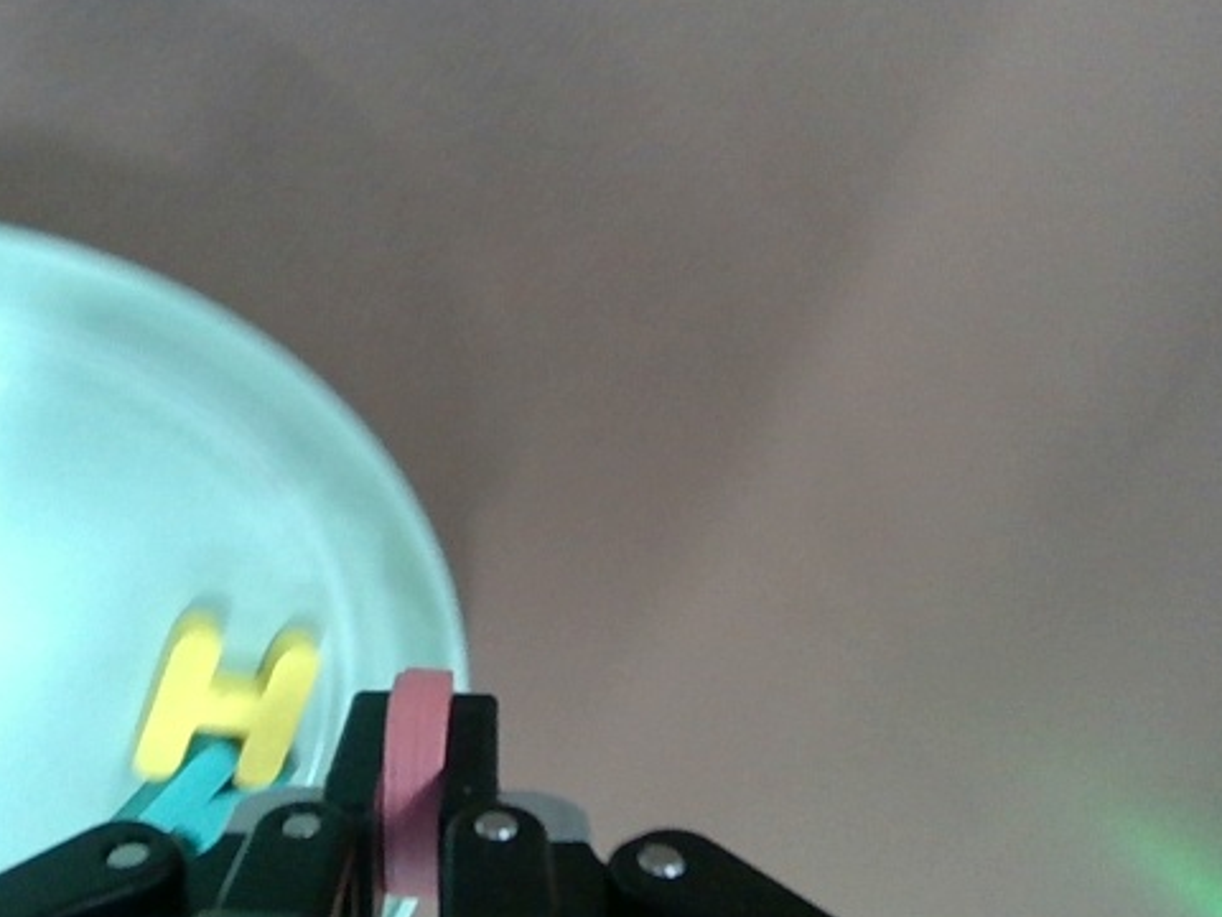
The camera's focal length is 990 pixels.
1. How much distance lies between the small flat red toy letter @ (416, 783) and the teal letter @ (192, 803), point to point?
8.6cm
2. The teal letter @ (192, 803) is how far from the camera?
19.3cm
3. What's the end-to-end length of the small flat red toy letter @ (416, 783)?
2.9cm
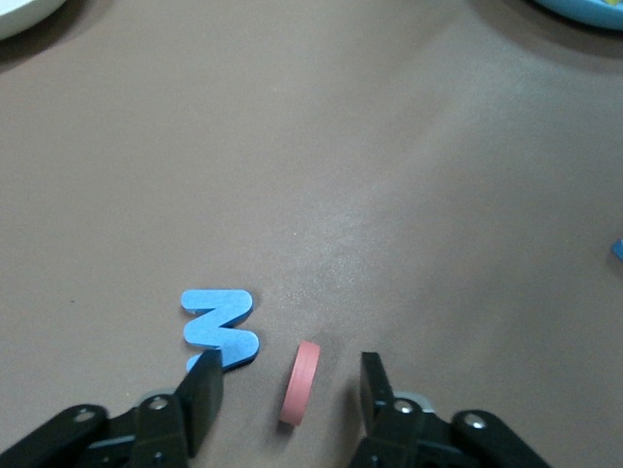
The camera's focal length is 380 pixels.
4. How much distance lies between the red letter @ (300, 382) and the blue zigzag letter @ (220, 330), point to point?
4.8cm
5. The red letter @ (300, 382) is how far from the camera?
13.4cm
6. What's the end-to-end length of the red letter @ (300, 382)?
3.0cm
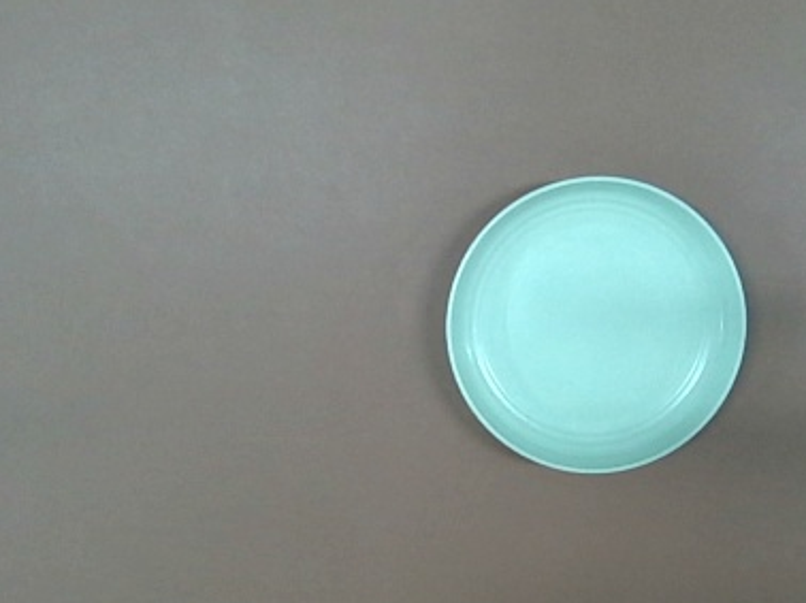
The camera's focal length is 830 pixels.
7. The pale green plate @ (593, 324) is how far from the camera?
56.5cm
